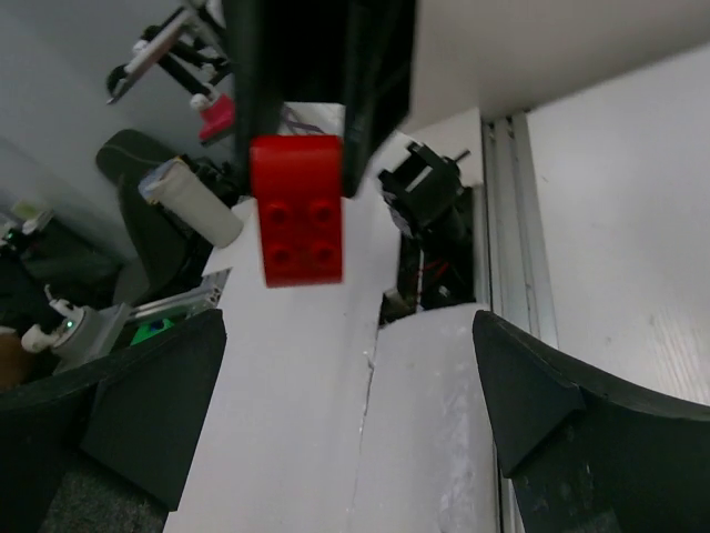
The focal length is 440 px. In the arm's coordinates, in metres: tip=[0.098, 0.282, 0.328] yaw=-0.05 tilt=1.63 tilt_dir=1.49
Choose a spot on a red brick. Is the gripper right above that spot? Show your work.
Red brick: pixel (296, 209)
Where the gripper would land: (552, 528)
Error right in the picture: about -0.008 m
Error up in the picture: about 0.036 m
Picture right, in the arm's axes = (cos(yaw), sin(yaw)) = (cos(-0.05), sin(-0.05)) = (0.999, -0.050)
Picture up, in the arm's axes = (-sin(yaw), cos(yaw)) = (0.050, 0.999)
Move = error right * picture right + error up * picture up = -0.008 * (0.999, -0.050) + 0.036 * (0.050, 0.999) = (-0.006, 0.036) m
Target = tip + move = (0.098, 0.282) + (-0.006, 0.036) = (0.092, 0.318) m
Length of the move = sqrt((-0.006)^2 + 0.036^2) = 0.036 m
Lined up (within 0.02 m)? 0.036 >= 0.02, so no
